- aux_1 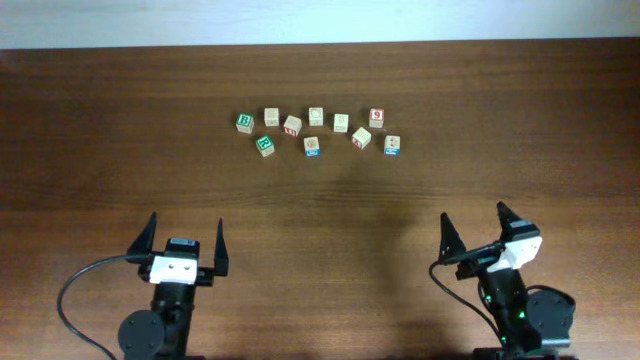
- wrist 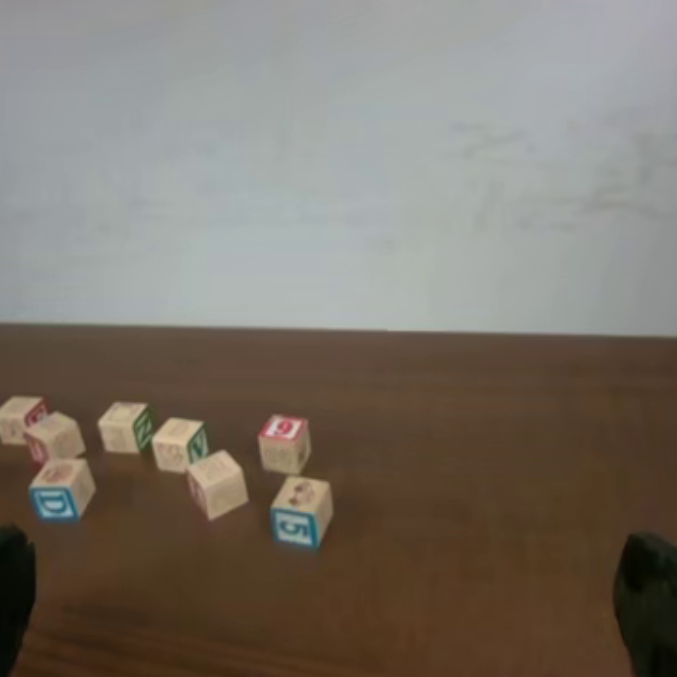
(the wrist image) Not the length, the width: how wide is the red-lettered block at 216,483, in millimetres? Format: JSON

{"answer_mm": 41}

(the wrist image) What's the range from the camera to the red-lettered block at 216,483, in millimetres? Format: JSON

{"answer_mm": 412}

